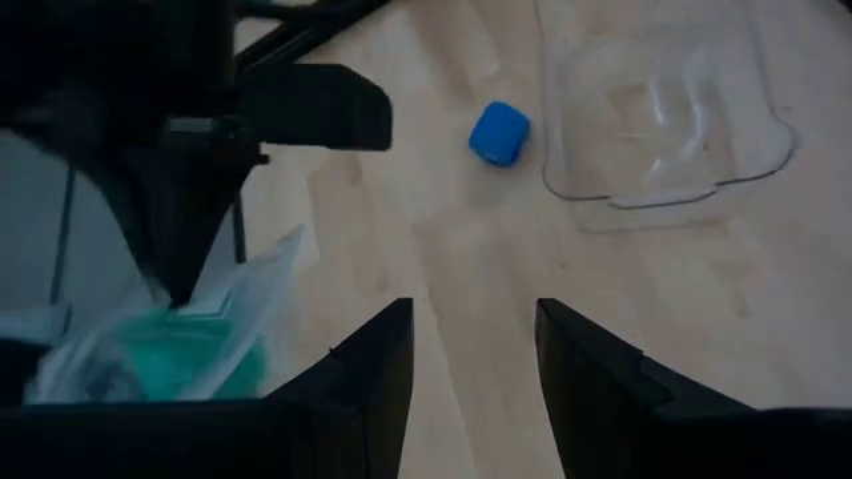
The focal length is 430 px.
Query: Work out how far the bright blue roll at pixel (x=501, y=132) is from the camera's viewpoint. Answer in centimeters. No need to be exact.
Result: 46 cm
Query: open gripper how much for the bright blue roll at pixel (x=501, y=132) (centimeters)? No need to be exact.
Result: 5 cm
